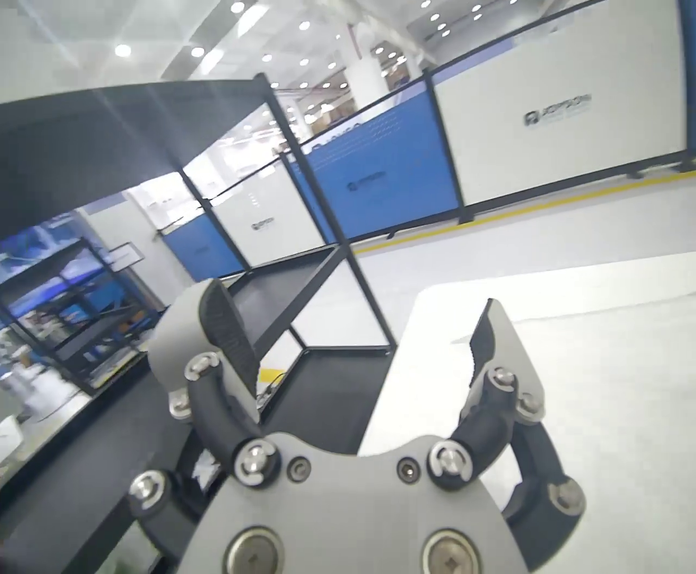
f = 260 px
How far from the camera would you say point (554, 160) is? Around 1.81 m.
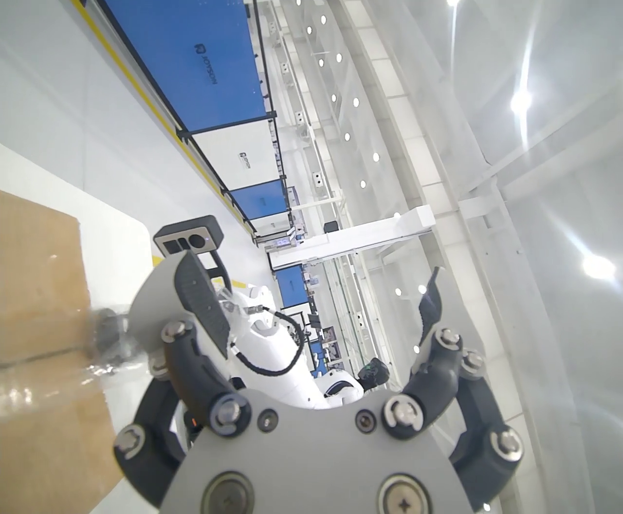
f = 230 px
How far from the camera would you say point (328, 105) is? Around 7.70 m.
